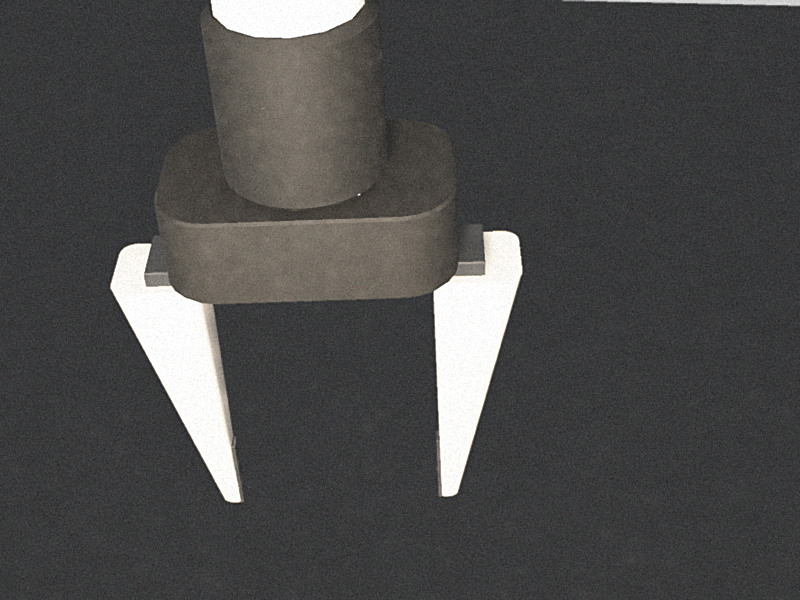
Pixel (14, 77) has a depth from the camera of 13.0 feet.
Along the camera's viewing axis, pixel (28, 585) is 6.7 feet out.
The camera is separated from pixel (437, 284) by 1.4 feet.
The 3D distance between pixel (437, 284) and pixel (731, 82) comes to 11.9 feet.
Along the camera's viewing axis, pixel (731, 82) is 12.7 feet out.
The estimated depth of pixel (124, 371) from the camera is 8.4 feet.
